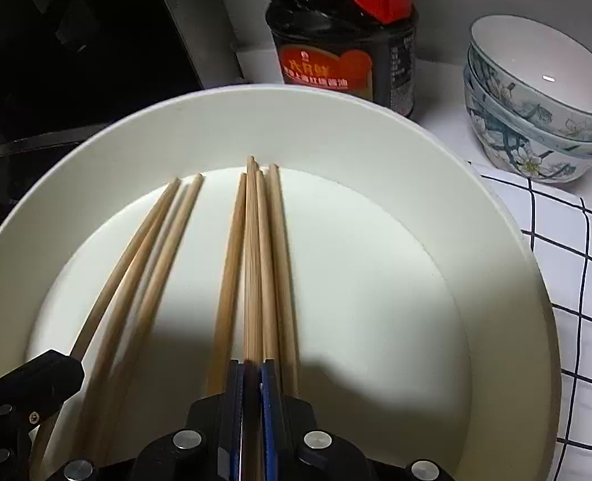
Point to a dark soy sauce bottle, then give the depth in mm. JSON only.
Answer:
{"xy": [348, 7], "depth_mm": 166}

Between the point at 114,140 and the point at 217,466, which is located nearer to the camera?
the point at 217,466

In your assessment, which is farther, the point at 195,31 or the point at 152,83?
the point at 152,83

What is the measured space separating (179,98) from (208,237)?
0.086 m

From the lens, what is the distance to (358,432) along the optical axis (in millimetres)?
129

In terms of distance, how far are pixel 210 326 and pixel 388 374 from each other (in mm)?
89

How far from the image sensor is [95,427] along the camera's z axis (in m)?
0.135

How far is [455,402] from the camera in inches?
5.10

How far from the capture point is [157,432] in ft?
0.446

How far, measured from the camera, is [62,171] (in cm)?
17.8

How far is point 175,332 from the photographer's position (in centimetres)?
16.4

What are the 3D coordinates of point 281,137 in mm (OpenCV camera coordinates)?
(-7, -60, 194)

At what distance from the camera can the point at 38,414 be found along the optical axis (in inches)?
3.71

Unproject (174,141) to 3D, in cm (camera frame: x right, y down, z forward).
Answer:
(-7.4, -6.4, 20.1)

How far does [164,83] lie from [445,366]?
0.296 metres

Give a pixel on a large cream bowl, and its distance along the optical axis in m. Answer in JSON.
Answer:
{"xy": [521, 304], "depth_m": 0.103}

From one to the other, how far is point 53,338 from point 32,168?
304 millimetres

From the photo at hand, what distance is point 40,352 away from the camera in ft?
0.549

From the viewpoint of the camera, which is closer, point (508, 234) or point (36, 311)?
point (508, 234)
